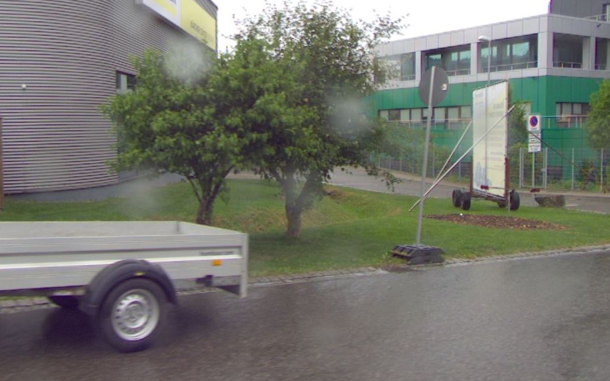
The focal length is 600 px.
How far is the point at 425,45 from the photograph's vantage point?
2127 inches

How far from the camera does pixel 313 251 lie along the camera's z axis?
31.4ft

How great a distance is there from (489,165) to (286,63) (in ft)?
45.7

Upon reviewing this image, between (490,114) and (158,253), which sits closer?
(158,253)

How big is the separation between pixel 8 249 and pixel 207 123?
4.99 m

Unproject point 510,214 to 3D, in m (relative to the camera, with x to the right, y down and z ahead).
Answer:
(5.51, 0.60, 17.78)

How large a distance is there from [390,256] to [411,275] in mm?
1559

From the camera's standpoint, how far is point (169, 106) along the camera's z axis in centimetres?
912

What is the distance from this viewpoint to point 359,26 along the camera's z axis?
1096 cm

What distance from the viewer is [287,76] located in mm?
9945

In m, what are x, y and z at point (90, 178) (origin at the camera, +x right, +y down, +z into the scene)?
(-5.63, -0.29, 15.20)

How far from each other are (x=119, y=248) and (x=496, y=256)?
282 inches

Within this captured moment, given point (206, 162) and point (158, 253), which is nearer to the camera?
point (158, 253)

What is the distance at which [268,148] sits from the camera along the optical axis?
8884 millimetres

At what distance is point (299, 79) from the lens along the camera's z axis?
34.3ft

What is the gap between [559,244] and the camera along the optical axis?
40.5 feet

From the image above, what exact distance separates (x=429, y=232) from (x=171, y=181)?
10811mm

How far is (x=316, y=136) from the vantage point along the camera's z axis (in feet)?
32.4

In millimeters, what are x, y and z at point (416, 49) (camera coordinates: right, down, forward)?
(9488, -11835, 54387)

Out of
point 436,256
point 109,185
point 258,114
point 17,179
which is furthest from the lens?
point 109,185

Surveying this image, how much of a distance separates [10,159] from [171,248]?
10458 millimetres

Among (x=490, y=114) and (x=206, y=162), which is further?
(x=490, y=114)

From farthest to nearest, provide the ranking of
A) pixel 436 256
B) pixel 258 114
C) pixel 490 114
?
pixel 490 114 > pixel 436 256 > pixel 258 114
